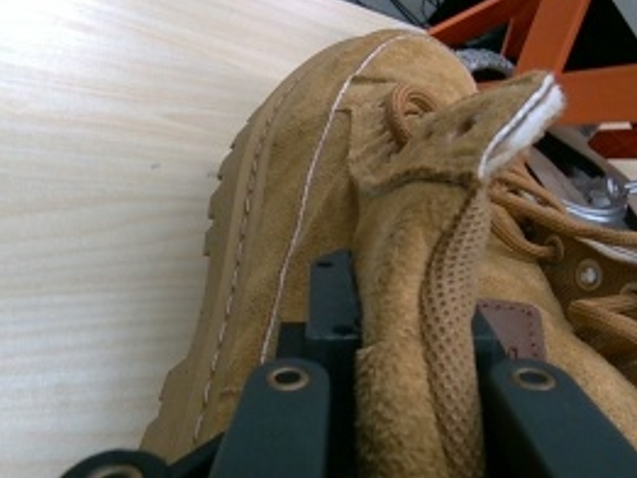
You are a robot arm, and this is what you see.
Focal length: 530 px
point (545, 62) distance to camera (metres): 0.337
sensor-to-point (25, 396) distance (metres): 0.205
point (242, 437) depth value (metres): 0.060
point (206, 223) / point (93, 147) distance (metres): 0.068
